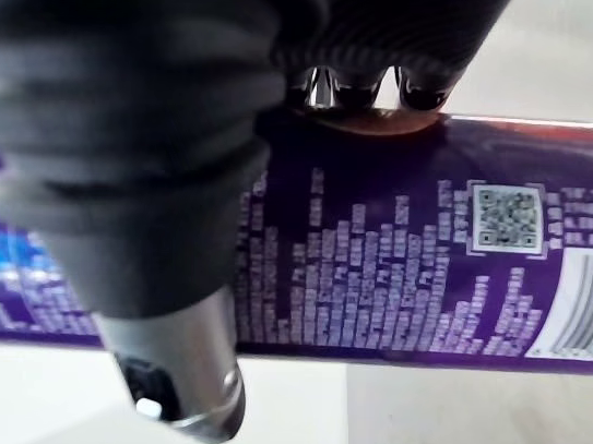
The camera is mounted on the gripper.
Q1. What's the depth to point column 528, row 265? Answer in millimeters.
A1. about 83 millimeters

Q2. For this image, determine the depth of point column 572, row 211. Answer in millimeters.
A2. about 85 millimeters

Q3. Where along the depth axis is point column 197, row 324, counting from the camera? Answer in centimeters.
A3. about 6.2 centimeters

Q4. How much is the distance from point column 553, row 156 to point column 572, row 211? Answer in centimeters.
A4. about 1.6 centimeters

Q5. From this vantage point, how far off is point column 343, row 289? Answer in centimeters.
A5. about 8.4 centimeters

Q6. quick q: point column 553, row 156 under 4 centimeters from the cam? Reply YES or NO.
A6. NO

